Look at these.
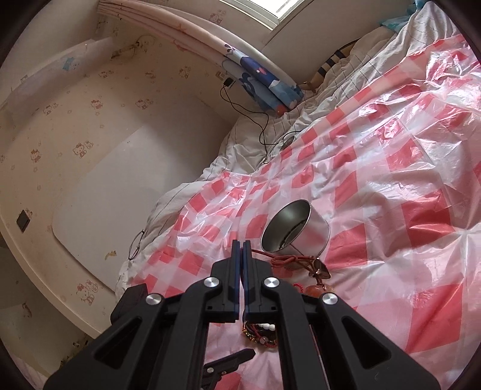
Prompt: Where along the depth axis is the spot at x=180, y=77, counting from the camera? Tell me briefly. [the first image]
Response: Approximately 1.154 m.

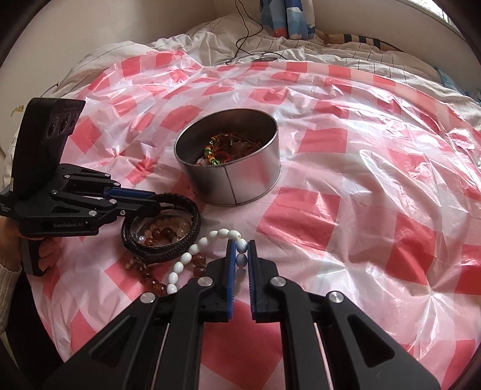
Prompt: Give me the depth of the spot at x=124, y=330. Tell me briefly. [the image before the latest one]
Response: 0.047 m or so.

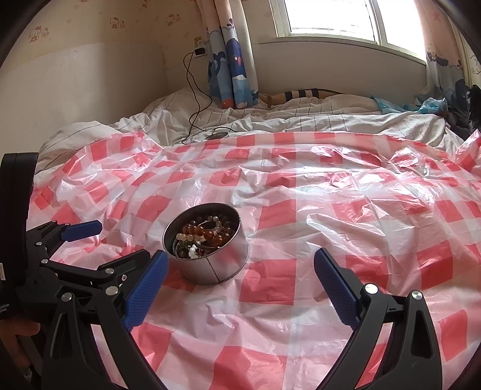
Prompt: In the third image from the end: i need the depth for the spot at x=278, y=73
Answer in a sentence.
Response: It's roughly 0.786 m from the lens.

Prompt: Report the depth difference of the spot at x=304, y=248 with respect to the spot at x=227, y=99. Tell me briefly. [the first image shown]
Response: Something like -0.816 m.

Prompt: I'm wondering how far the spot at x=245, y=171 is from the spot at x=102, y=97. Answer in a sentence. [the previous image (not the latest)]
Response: I'd say 0.386 m.

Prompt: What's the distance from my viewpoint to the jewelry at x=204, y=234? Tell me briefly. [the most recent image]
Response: Maybe 0.212 m.

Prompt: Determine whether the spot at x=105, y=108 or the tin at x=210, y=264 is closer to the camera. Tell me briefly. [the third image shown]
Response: the tin at x=210, y=264

